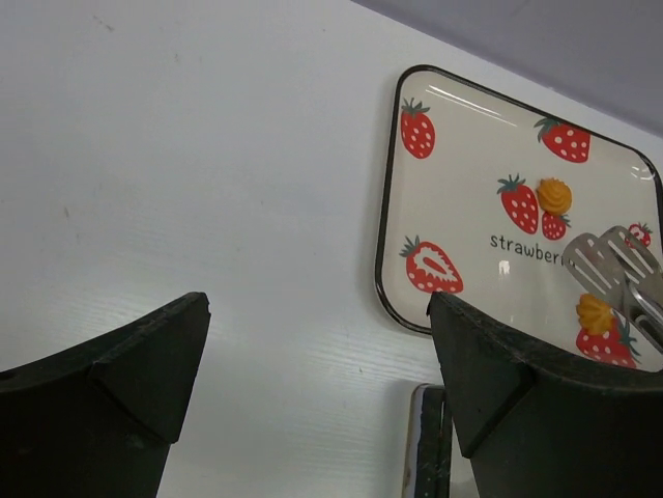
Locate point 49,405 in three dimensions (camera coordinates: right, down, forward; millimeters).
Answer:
(-47, 25, 67)

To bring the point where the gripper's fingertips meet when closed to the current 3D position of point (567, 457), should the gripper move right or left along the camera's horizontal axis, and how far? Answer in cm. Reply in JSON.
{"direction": "right", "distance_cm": 4.3}

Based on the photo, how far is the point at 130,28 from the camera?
12.89 inches

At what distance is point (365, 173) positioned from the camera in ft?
1.198

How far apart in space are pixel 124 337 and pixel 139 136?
25.8cm

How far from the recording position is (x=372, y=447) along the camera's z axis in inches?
12.15

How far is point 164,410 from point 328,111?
0.314 metres

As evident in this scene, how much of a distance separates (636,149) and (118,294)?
1.858 ft

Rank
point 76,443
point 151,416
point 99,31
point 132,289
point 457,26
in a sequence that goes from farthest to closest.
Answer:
point 457,26, point 99,31, point 132,289, point 151,416, point 76,443

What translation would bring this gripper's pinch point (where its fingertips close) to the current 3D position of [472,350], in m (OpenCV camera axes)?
(0.041, 0.008, -0.046)

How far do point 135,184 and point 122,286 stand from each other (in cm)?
7.7

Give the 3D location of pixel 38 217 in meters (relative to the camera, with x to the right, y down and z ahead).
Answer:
(-0.202, -0.026, 0.274)

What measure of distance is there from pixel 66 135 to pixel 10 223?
0.241ft

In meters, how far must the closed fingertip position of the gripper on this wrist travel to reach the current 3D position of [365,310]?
0.189

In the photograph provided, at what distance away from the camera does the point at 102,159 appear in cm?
29.6

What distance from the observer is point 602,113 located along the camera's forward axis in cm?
50.0

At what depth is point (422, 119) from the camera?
397 mm

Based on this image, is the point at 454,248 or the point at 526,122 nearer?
the point at 454,248

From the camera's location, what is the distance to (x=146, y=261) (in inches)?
11.37

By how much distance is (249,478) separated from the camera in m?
0.276

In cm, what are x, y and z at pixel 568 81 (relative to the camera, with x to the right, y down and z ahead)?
(27.5, -20.4, 47.2)

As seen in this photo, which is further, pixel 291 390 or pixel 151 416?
pixel 291 390

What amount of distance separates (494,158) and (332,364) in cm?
26.9

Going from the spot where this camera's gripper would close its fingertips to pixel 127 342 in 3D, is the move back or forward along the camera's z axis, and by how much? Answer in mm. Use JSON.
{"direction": "back", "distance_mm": 55}

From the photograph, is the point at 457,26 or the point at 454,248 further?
the point at 457,26

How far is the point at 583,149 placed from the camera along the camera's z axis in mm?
462

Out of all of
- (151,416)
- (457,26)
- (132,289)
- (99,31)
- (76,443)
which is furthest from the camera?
(457,26)
